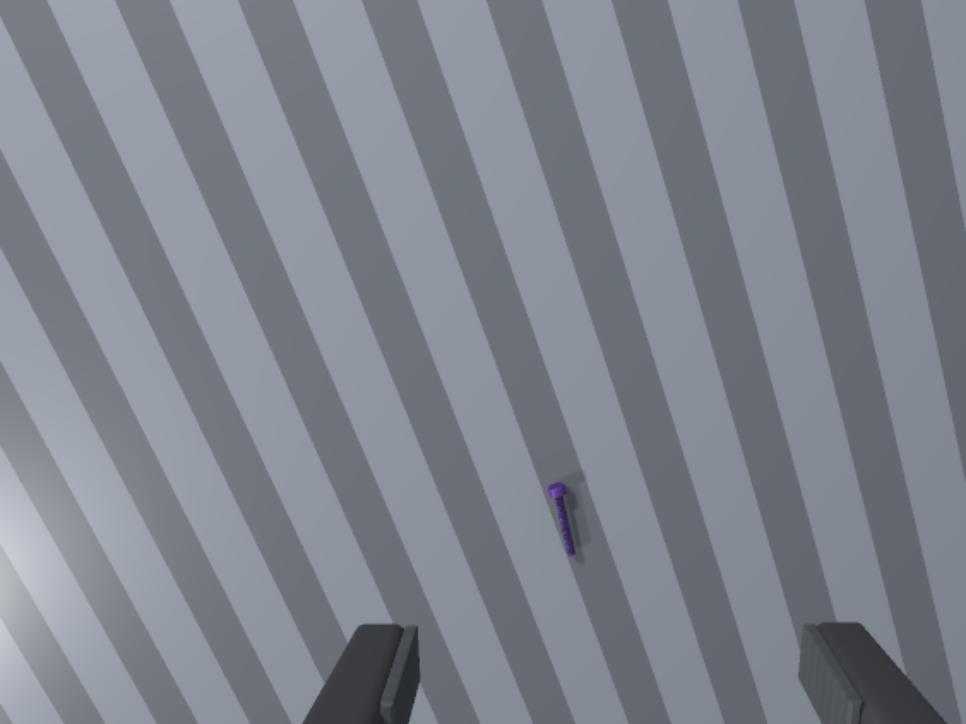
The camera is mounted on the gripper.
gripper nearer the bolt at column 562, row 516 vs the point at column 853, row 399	the bolt at column 562, row 516
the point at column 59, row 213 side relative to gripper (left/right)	left
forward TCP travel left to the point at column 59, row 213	4.9 inches
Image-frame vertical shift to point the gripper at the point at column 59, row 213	up
